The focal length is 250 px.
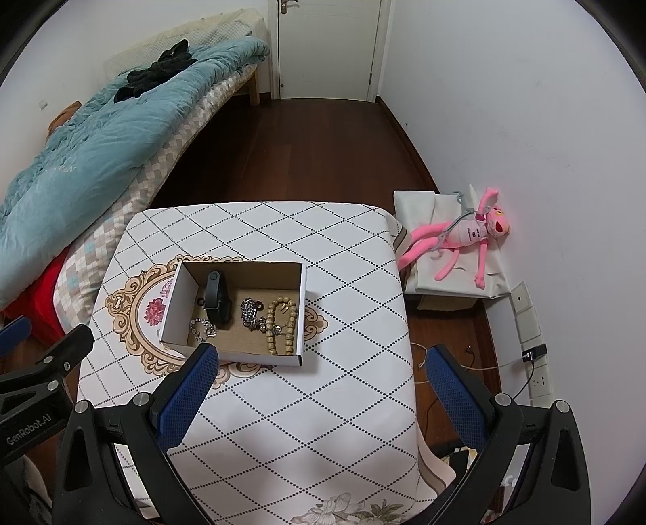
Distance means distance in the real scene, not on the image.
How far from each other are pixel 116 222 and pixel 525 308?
3.612 ft

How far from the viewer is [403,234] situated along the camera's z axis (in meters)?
0.525

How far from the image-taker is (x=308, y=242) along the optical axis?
415 millimetres

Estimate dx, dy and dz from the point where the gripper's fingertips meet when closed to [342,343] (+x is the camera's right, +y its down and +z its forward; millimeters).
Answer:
(28, 58, 200)

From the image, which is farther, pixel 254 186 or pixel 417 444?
pixel 254 186

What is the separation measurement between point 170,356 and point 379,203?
1048 millimetres

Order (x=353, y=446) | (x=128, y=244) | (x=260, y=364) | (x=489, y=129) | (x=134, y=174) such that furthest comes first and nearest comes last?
(x=489, y=129) → (x=134, y=174) → (x=128, y=244) → (x=260, y=364) → (x=353, y=446)

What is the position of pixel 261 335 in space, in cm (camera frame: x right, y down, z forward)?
(-8.3, 8.4, 32.9)

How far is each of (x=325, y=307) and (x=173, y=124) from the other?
2.361 feet

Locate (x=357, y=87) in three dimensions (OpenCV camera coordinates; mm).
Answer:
(316, -1611, 1691)

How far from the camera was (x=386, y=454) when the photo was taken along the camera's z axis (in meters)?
0.250

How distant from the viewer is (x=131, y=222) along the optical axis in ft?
1.408

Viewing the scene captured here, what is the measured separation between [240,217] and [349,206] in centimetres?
20.6

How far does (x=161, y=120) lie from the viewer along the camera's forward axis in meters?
0.509

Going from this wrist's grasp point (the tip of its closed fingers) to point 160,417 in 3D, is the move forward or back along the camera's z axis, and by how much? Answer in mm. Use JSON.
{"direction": "back", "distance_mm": 73}

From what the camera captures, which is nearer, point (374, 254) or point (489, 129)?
point (374, 254)

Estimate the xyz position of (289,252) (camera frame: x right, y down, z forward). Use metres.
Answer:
(-0.052, -0.036, 0.403)

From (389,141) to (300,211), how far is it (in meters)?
1.336

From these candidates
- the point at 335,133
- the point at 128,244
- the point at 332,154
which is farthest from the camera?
the point at 335,133

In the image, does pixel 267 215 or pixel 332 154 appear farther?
pixel 332 154

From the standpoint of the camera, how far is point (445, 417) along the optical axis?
0.631 m

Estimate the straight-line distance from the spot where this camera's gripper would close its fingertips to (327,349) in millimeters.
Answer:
207

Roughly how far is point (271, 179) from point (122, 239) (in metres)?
0.871

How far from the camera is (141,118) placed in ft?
1.501

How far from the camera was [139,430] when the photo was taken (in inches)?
1.83

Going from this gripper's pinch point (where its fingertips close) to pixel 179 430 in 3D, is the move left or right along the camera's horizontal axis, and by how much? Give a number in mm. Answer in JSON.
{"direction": "left", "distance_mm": 51}

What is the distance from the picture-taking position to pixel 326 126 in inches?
58.83
